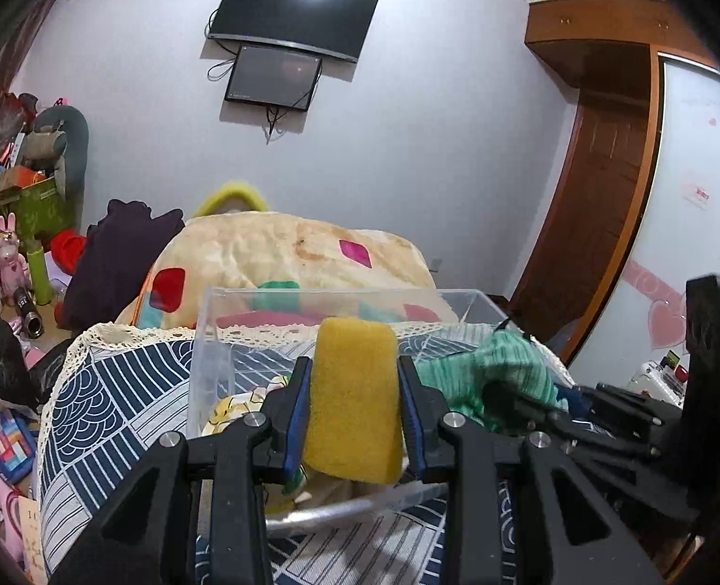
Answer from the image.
Work out how far the yellow-patterned fabric @ (228, 412) is from the camera's viewpoint. Tell me briefly. About 12.6 cm from the camera.
What is the depth value of the wooden wardrobe @ (592, 185)? Tell me briefly. Roughly 149.7 cm.
Quick one: depth of the beige blanket @ (299, 251)? Tell me briefly. I'd say 64.4 cm.
